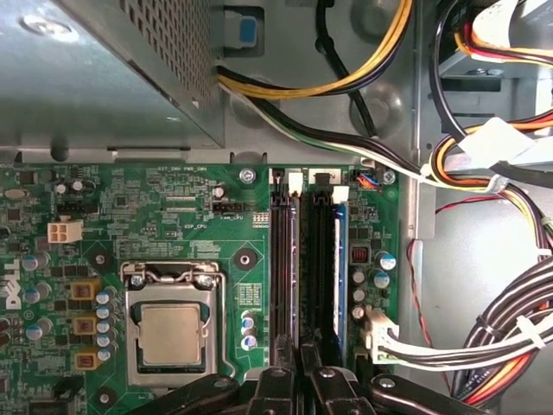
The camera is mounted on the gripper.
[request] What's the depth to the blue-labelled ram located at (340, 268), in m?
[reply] 0.157 m
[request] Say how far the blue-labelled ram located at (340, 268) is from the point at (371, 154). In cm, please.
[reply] 5.8 cm
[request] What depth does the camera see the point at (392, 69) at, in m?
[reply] 0.186 m
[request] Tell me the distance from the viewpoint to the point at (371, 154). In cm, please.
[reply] 16.9 cm
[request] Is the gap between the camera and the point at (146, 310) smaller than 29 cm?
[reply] yes
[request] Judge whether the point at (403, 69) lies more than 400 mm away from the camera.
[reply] no
